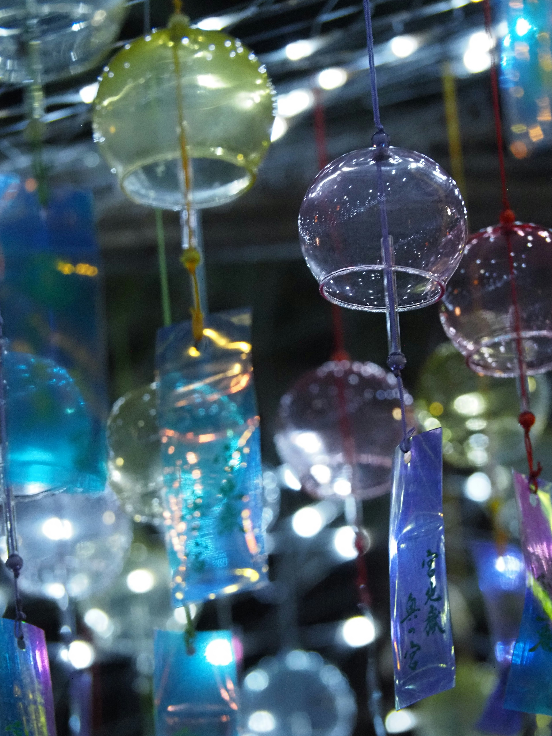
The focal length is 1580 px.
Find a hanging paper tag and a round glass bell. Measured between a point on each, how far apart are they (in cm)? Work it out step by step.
Hanging paper tag: pixel (210, 458), depth ≈ 72.9 cm
Round glass bell: pixel (190, 96), depth ≈ 72.9 cm
Offset in the image plane ≈ 16.7 cm
Depth offset = 72.9 − 72.9 = 0.0 cm
Distance = √(offset in the image plane² + depth offset²) = √(16.7² + 0.0²) = 16.7 cm
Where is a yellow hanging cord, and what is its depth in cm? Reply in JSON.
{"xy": [191, 250], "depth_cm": 75.9}
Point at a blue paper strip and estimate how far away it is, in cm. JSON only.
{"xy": [418, 575], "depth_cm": 65.4}
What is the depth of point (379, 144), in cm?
66.5
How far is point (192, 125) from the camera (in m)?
0.73
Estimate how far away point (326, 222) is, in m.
0.67
